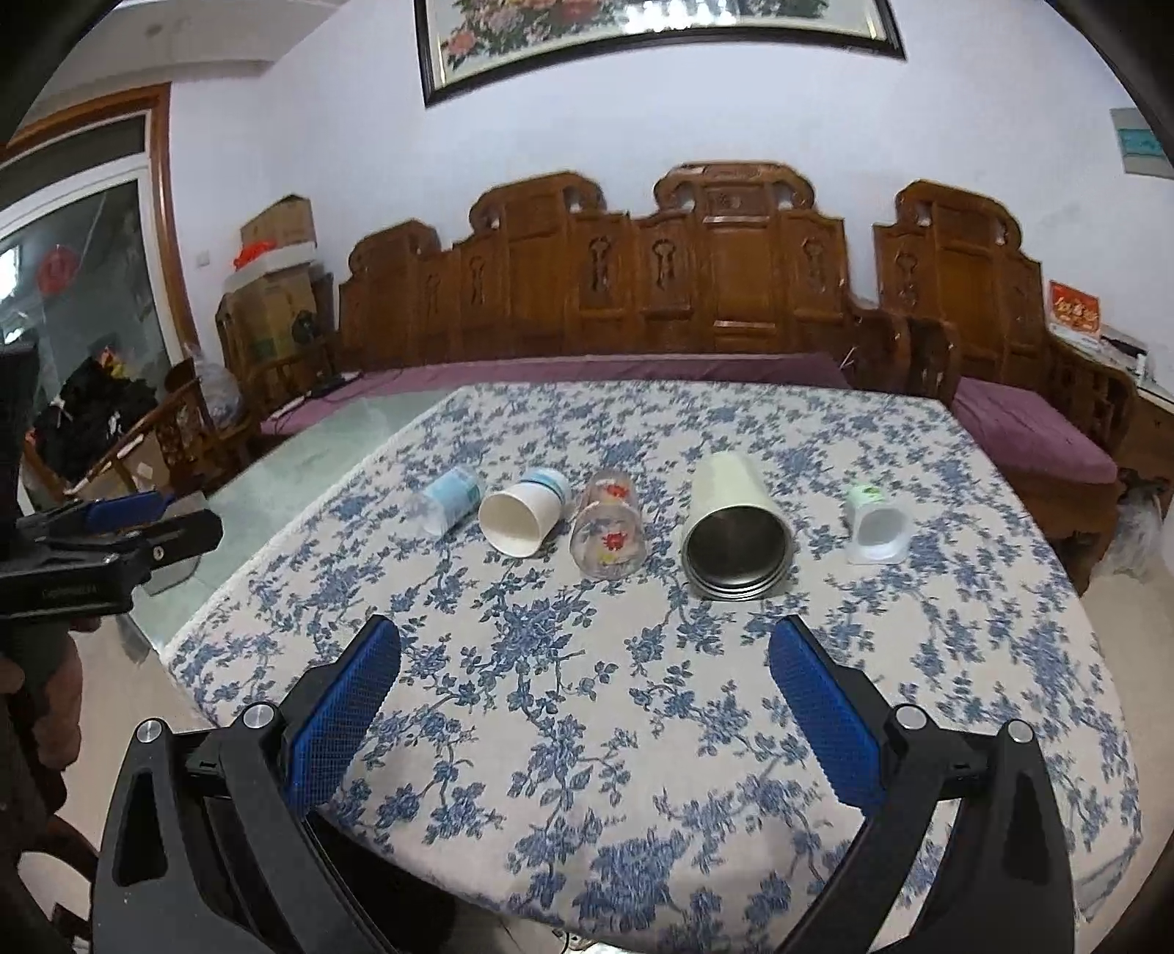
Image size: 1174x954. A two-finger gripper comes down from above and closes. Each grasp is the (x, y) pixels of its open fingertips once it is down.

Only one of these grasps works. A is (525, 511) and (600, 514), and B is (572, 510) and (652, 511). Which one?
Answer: B

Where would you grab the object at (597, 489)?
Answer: [[566, 513], [657, 515]]

